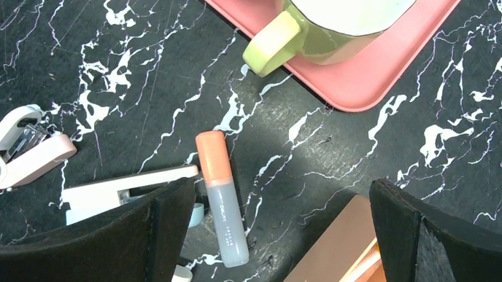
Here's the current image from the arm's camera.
1. Tool tip moves 4 inches along its heading. Still short of the pink tray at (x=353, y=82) afterwards? (yes/no)
Yes
2. Which way, and how far, should the hand shift sideways to be centered on the pink tray? Use a full sentence.
The lateral shift required before the jaws line up with the pink tray is 2.4 inches to the right.
3. what sideways move puts the gripper in line with the white stapler at (x=26, y=151)? Use a full sentence.
The left-right offset of the white stapler at (x=26, y=151) with respect to the end effector is 8.1 inches to the left.
4. Would the hand remain short of the lip-balm tube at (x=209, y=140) following a 3 inches forward move along its axis? (yes/no)
Yes
5. Please estimate how far the white stapler at (x=26, y=151) lies ahead of the gripper tips along its pointing axis. Use a full sentence.
For the fingertips to be even with the white stapler at (x=26, y=151), the arm must advance 3.0 inches.
6. For alignment with the lip-balm tube, what lateral step should the arm take? Use a full sentence.
Laterally, the lip-balm tube lies away from the gripper tips by 2.5 inches to the left.
